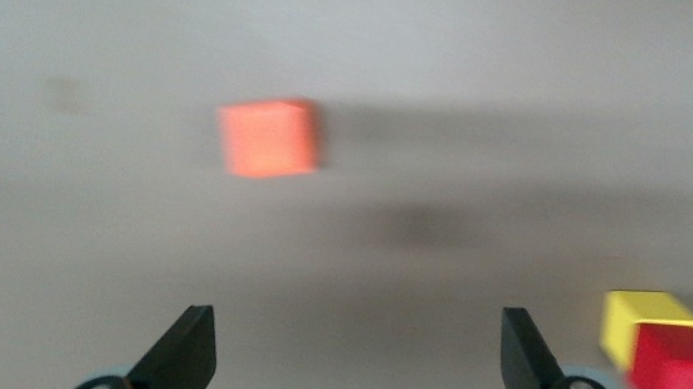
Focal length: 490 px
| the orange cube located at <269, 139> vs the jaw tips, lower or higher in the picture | higher |
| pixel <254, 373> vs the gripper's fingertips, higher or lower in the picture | lower |
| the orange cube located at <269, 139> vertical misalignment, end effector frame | up by 42 mm |
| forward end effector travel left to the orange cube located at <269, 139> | 186 mm |
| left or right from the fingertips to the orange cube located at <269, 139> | left |
